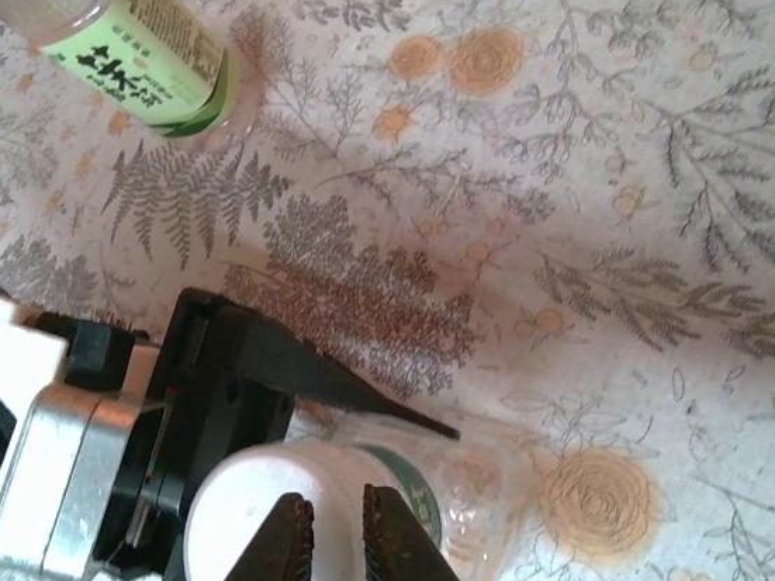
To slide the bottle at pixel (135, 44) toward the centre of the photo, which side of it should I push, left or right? Left.
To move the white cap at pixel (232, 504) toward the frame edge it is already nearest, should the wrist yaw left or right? Right.
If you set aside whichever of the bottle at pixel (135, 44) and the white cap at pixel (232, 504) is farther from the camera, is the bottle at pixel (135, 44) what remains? No.
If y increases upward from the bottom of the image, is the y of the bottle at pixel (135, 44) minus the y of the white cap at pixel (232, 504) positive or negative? Positive.
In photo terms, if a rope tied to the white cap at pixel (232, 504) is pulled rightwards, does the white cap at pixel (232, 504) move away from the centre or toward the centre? Toward the centre.
